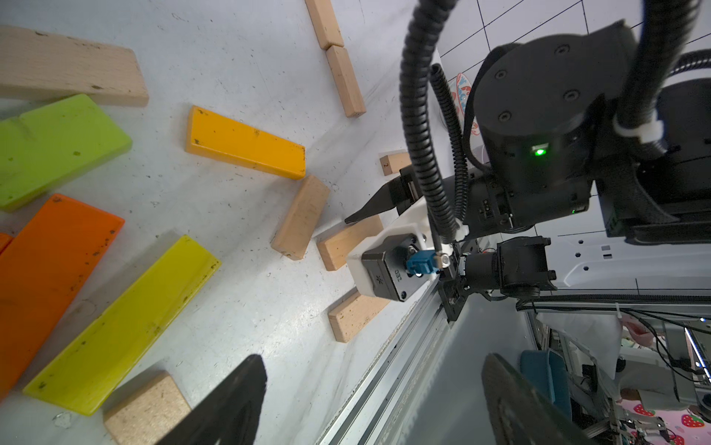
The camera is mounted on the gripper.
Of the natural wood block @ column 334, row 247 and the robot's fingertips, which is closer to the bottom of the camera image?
The robot's fingertips are nearer the bottom of the camera image than the natural wood block @ column 334, row 247.
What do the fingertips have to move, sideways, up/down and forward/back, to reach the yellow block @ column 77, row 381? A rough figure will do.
The yellow block @ column 77, row 381 is 14 cm left, 3 cm down and 1 cm forward.
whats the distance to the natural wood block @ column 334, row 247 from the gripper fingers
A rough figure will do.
It measures 16 cm.
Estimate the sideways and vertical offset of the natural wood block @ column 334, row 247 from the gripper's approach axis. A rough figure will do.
Aligning the claw with the natural wood block @ column 334, row 247 in the gripper's own frame takes 3 cm left and 5 cm down.
